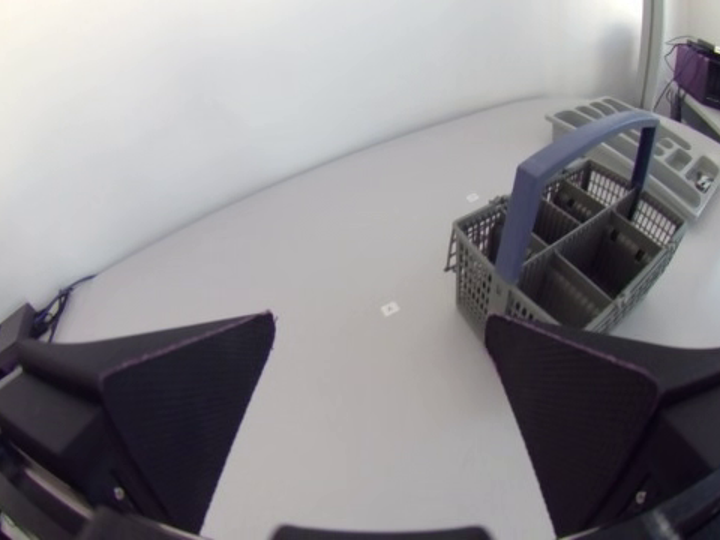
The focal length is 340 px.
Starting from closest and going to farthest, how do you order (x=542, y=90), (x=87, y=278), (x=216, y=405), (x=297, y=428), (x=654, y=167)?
1. (x=216, y=405)
2. (x=297, y=428)
3. (x=654, y=167)
4. (x=87, y=278)
5. (x=542, y=90)

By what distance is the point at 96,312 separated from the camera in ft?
1.563

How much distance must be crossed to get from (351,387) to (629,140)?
637 mm

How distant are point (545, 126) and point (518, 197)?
0.600 meters

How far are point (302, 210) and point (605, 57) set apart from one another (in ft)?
3.784

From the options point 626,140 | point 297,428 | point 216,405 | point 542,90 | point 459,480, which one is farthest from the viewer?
point 542,90

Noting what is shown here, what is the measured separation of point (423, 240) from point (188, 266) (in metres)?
0.376

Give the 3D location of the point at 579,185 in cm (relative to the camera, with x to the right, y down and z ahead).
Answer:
(26.4, -9.9, 33.9)

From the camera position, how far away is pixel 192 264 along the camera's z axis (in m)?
0.511

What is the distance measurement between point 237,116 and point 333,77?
191mm

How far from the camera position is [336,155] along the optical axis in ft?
2.171

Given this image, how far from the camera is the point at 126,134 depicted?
1.484 ft

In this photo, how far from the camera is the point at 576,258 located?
0.932 ft

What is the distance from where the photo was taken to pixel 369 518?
0.234m

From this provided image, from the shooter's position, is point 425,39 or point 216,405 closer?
point 216,405

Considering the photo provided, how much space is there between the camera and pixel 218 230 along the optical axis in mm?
565

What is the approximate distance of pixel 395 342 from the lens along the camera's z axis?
1.162ft

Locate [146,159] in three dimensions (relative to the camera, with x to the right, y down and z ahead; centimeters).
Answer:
(-38.5, -18.7, 49.7)

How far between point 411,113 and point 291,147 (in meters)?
0.268

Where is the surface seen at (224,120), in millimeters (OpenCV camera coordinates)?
(-243, -257, 525)

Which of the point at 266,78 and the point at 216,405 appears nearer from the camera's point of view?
the point at 216,405

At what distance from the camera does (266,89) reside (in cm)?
52.2

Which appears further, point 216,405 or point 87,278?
point 87,278
